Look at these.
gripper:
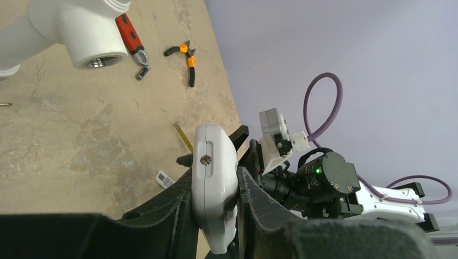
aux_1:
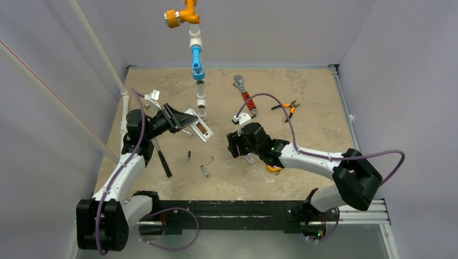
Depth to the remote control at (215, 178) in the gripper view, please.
Depth: 10.2 centimetres.
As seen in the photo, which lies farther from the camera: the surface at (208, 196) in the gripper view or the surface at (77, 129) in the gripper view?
It's the surface at (77, 129) in the gripper view.
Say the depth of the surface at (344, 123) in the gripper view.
It's roughly 78.1 centimetres from the lens.
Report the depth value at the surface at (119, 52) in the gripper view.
The depth is 16.5 centimetres.
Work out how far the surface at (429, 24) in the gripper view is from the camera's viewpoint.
65.5 centimetres from the camera.
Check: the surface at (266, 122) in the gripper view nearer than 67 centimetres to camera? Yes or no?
yes
